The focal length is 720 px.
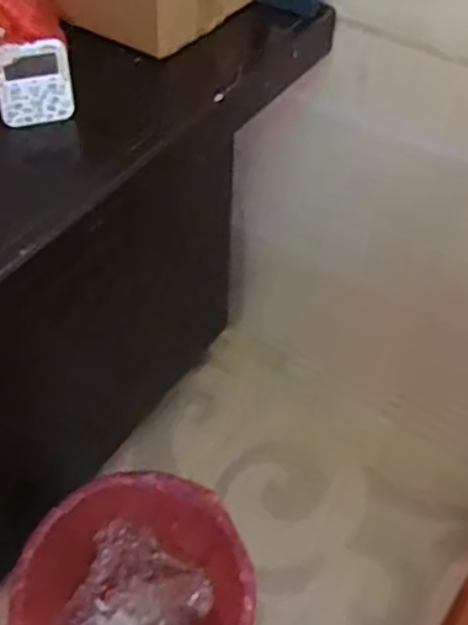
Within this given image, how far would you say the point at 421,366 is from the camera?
120.1cm

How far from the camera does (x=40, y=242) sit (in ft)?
1.994

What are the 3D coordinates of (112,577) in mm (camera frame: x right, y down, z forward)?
(-163, 345, 996)

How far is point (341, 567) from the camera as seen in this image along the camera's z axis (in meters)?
1.207

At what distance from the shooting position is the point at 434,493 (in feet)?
3.914

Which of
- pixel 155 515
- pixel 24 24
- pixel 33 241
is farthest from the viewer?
pixel 155 515

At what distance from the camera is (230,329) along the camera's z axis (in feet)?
4.369

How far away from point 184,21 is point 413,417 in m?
0.741

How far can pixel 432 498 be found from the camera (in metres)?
1.192

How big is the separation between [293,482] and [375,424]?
16.7 centimetres

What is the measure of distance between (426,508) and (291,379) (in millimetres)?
289

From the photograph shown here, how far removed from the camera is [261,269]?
50.38 inches

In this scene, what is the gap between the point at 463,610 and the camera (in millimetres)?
767

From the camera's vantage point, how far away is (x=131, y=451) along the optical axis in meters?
1.334

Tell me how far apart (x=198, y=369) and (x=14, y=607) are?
22.42 inches

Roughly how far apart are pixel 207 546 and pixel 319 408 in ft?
1.260

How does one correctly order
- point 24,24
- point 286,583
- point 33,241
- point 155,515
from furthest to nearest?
1. point 286,583
2. point 155,515
3. point 24,24
4. point 33,241

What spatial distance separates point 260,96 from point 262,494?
2.319 feet

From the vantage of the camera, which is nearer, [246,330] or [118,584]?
[118,584]

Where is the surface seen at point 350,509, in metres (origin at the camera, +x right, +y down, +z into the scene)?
(0.183, 0.310, 1.229)

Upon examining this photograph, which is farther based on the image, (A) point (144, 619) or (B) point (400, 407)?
(B) point (400, 407)

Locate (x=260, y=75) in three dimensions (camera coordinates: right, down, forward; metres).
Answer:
(0.031, -0.270, 0.794)

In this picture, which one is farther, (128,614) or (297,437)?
(297,437)
